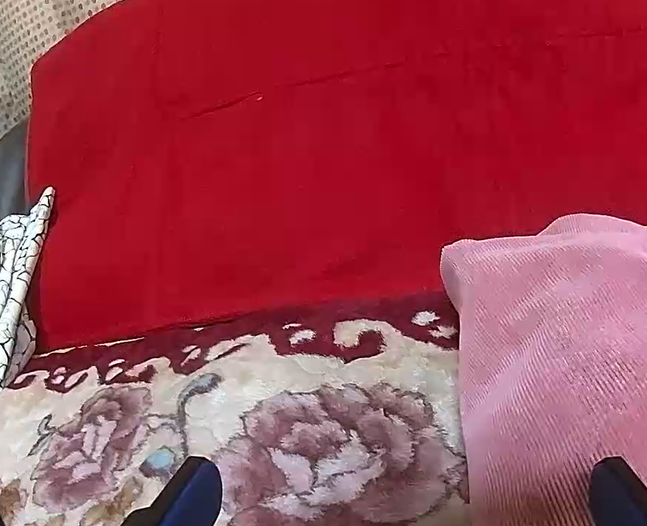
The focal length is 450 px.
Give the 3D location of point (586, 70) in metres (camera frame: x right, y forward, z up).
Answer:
(0.253, 0.374, 0.209)

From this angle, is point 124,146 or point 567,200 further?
point 124,146

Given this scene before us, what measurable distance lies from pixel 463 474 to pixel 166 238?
41.0cm

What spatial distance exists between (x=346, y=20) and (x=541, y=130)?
250 mm

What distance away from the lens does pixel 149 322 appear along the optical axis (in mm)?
485

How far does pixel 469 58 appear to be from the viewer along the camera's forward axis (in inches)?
16.46

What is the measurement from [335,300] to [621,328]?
28.5 cm

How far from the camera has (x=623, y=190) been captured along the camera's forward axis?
0.349 metres

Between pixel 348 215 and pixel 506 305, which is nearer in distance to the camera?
pixel 506 305

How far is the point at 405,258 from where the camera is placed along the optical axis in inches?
16.20

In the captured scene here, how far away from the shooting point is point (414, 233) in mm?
413

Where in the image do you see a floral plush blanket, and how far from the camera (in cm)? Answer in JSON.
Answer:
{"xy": [294, 452], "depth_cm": 24.2}

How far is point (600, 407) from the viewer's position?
4.44 inches

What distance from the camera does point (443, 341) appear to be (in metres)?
0.298

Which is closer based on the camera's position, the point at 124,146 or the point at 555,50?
the point at 555,50

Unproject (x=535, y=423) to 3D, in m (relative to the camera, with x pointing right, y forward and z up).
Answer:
(0.068, 0.128, -0.051)

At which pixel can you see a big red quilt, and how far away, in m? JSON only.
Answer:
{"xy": [441, 105], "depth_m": 0.422}

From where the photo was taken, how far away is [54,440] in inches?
13.15

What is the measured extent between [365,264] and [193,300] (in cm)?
19.0
